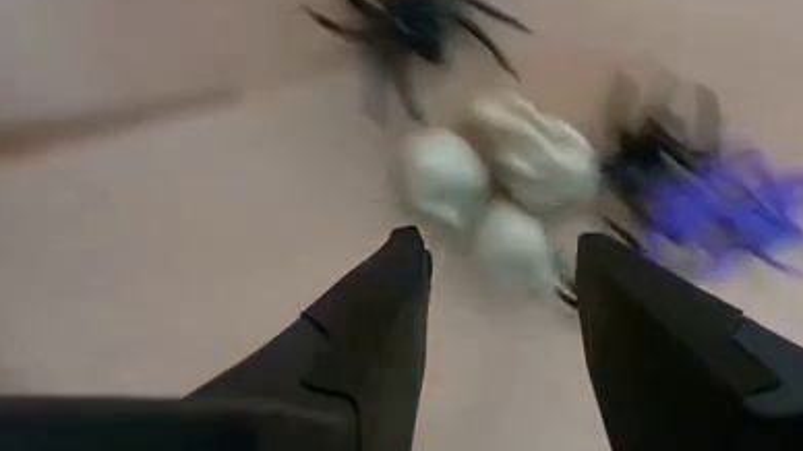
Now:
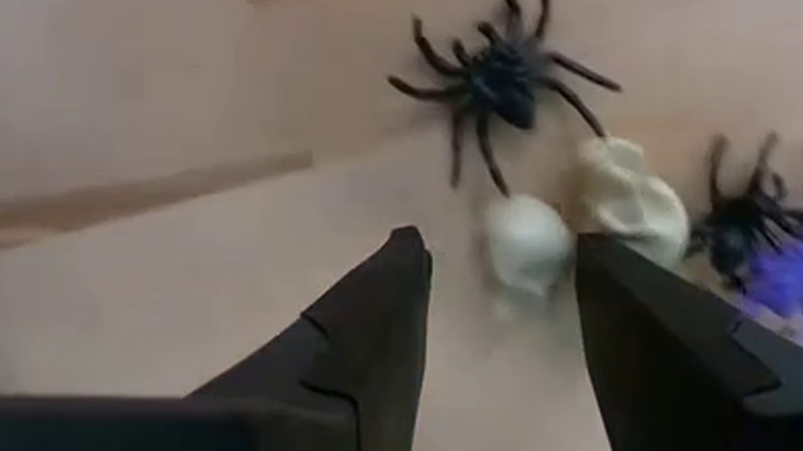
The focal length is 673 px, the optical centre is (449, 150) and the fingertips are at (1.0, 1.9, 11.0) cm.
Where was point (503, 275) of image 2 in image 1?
[418, 201]
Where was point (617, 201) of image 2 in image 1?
[530, 141]
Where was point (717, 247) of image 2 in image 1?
[623, 182]
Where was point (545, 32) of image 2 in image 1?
out of view
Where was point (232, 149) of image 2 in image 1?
[161, 82]
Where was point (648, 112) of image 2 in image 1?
[554, 50]
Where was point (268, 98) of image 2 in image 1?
[194, 31]
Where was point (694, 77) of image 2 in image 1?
[595, 18]
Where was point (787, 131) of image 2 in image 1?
[682, 72]
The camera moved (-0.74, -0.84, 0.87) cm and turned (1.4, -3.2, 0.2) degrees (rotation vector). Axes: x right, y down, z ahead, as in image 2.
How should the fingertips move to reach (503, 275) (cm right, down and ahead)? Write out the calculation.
Same point in image 1: (418, 201)
Lens distortion: small
With the camera's turn undone = (418, 201) rotated by (-1.4, 3.2, -0.2) degrees = (456, 218)
Parallax in y = 218 - 275 = -57 px
Pixels from centre = 218 - 150 = 68 px
Depth = (focal length * move down - pixels from centre * move ahead) / parallax = (673 * (-0.84) - 68 * 0.87) / (-57) = (-565.32 - 59.16) / (-57) = -624.48 / (-57) = 11.0 cm
Right of the camera = (x - centre x) * depth / focal length = (503 - 449) * 11.0 / 673 = 0.9 cm
Down from the camera = (y - centre y) * depth / focal length = (275 - 150) * 11.0 / 673 = 2.0 cm
From the fingertips = (right, down, depth) - fingertips = (0.9, 2.0, 11.0) - (1.0, 1.9, 11.0) = (-0.1, 0.1, 0.0) cm
Between the fingers? yes
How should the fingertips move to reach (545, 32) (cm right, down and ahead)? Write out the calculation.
Same point in image 1: out of view, so can't triangulate
Depth: about 10.1 cm
Right of the camera = (x - centre x) * depth / focal length = (545 - 449) * 10.1 / 673 = 1.4 cm
Down from the camera = (y - centre y) * depth / focal length = (32 - 150) * 10.1 / 673 = -1.8 cm
From the fingertips = (right, down, depth) - fingertips = (1.4, -1.8, 10.1) - (1.0, 1.9, 11.0) = (0.4, -3.7, -0.9) cm
Between the fingers? no
